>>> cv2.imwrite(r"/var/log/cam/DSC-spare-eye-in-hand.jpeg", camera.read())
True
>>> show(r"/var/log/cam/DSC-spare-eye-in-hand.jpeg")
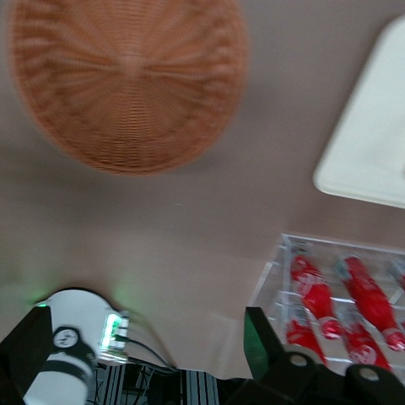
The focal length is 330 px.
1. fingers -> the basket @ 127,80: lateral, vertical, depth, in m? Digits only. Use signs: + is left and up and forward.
[0.053, 0.177, 0.327]
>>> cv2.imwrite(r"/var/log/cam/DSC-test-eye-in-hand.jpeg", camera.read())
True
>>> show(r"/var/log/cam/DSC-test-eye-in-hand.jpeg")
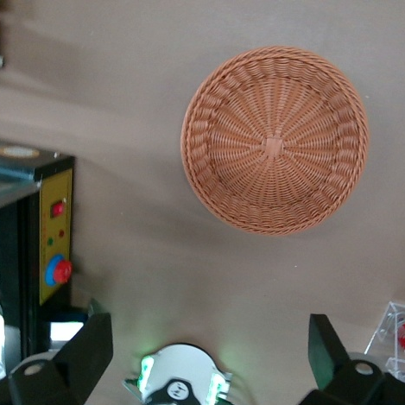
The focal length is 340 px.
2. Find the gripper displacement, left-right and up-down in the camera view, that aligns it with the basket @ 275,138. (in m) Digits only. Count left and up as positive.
[-0.078, 0.107]
